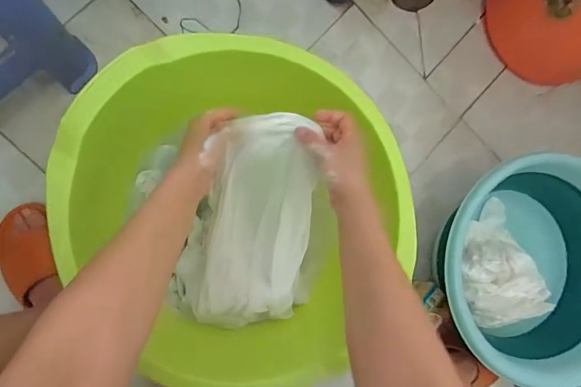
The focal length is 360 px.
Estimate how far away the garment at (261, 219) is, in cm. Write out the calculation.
Endpoints: (277, 112), (239, 325)
Actual size ~ 30.7 cm
Size in the image = sqrt((277 - 239)**2 + (325 - 112)**2) = 216 px
Distance = focal length * actual size / size in the image = 360 * 30.7 / 216 = 51.2 cm
